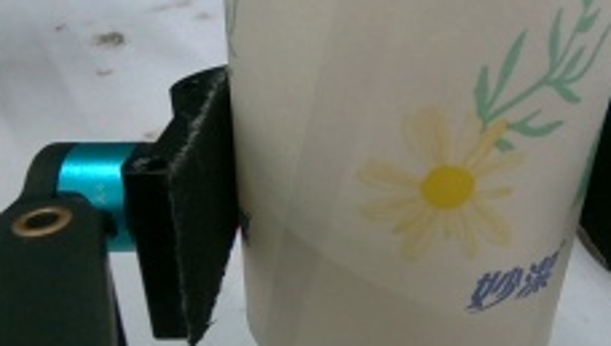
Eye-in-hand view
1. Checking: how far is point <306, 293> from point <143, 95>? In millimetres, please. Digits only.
322
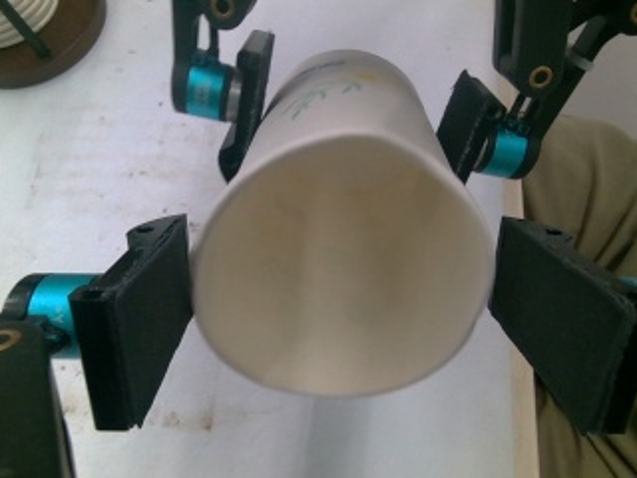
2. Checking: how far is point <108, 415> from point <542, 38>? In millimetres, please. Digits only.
117
